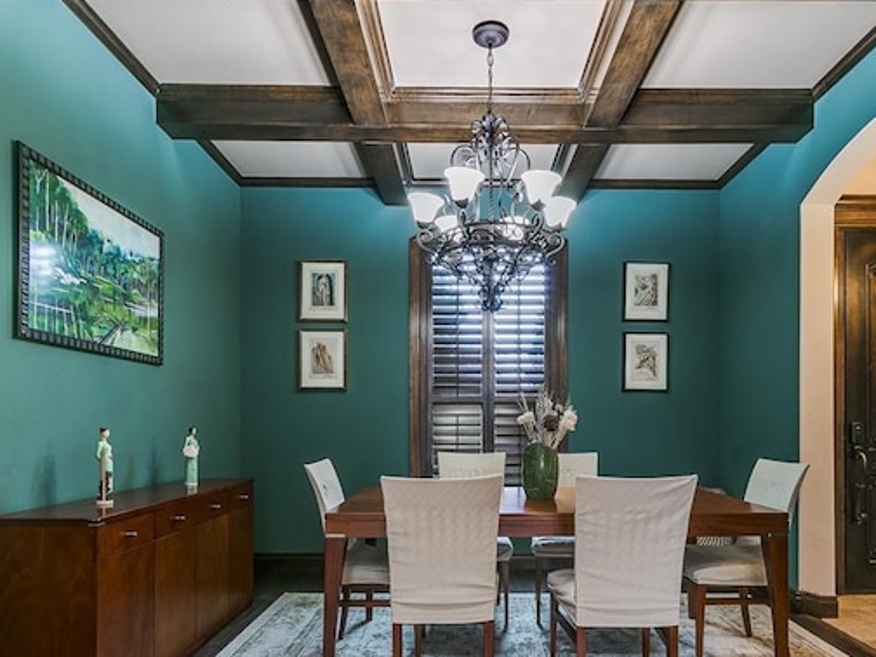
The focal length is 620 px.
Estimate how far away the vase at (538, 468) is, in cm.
313.9
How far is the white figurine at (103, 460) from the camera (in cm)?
271.9
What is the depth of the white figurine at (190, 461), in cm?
355.3
